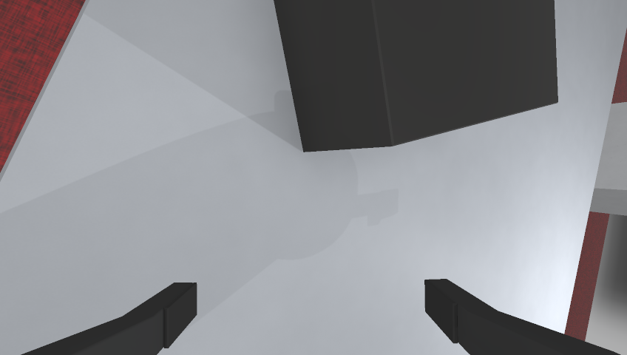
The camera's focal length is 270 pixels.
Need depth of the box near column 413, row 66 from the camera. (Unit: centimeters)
12.4 centimeters
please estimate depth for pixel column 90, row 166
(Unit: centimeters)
13.9 centimeters
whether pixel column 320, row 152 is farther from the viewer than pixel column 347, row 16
Yes
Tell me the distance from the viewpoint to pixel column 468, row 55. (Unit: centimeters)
14.3 centimeters
